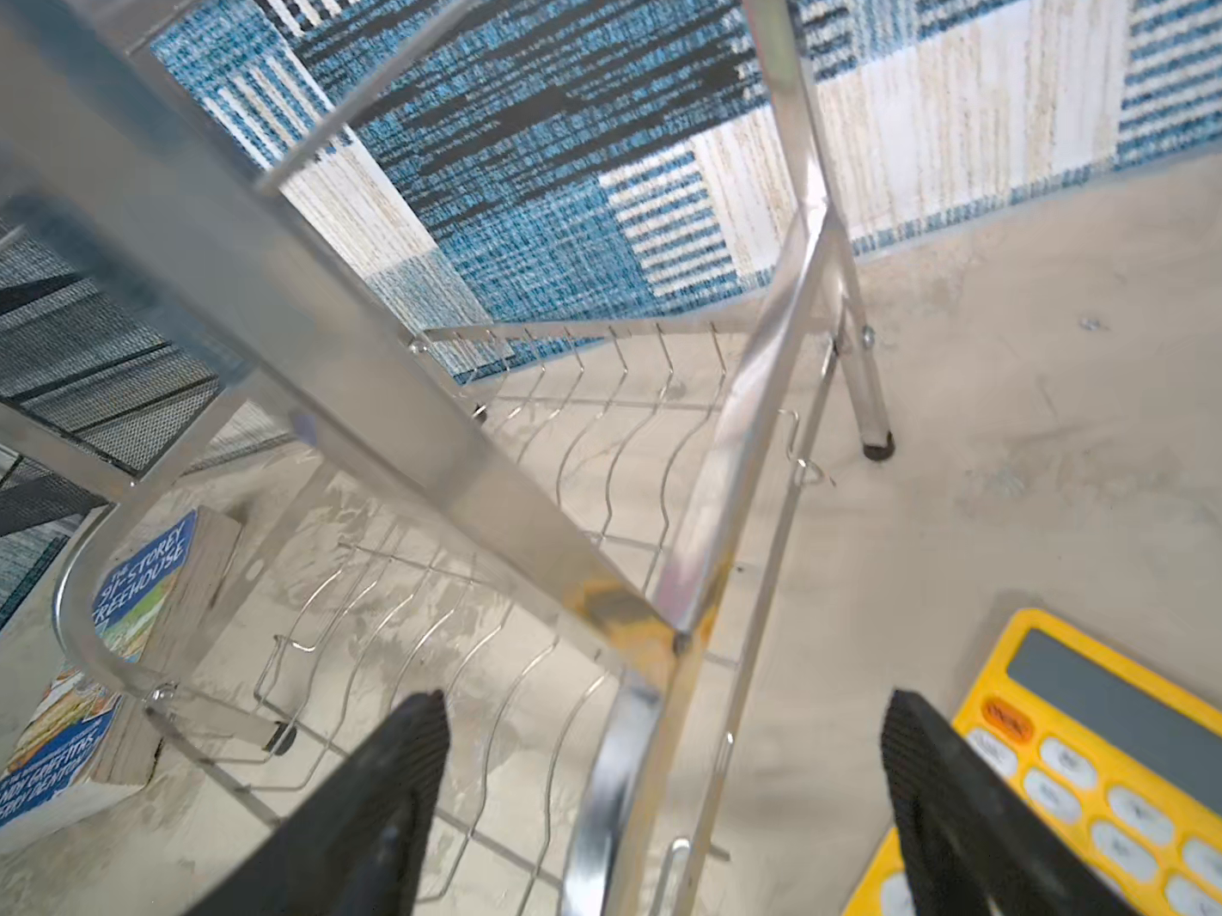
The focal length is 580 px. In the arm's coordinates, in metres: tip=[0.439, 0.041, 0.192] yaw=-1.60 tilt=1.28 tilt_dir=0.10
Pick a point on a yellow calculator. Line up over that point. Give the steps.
Yellow calculator: pixel (1185, 803)
Spot straight below the gripper: (853, 890)
Gap right in the image ≈ 0.107 m
Gap up in the image ≈ 0.012 m
Image right, in the arm's axes = (cos(yaw), sin(yaw)) = (cos(-1.60), sin(-1.60)) = (-0.029, -1.000)
Image up, in the arm's axes = (-sin(yaw), cos(yaw)) = (1.000, -0.029)
Move = gap right · image right + gap up · image up = 0.107 · (-0.029, -1.000) + 0.012 · (1.000, -0.029) = (0.009, -0.107) m
Target = tip + move = (0.439, 0.041) + (0.009, -0.107) = (0.448, -0.066) m
Length of the move = √(0.009² + (-0.107)²) = 0.107 m
Lined up before the move (within 0.02 m)? 0.107 ≥ 0.02, so no
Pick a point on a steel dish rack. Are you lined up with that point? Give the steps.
Steel dish rack: pixel (635, 427)
Spot straight below the gripper: (853, 890)
Gap right in the image ≈ -0.090 m
Gap up in the image ≈ 0.238 m
Image right, in the arm's axes = (cos(yaw), sin(yaw)) = (cos(-1.60), sin(-1.60)) = (-0.029, -1.000)
Image up, in the arm's axes = (-sin(yaw), cos(yaw)) = (1.000, -0.029)
Move = gap right · image right + gap up · image up = -0.090 · (-0.029, -1.000) + 0.238 · (1.000, -0.029) = (0.241, 0.083) m
Target = tip + move = (0.439, 0.041) + (0.241, 0.083) = (0.680, 0.124) m
Length of the move = √(0.241² + 0.083²) = 0.255 m
Lined up (within 0.02 m)? 0.255 ≥ 0.02, so no
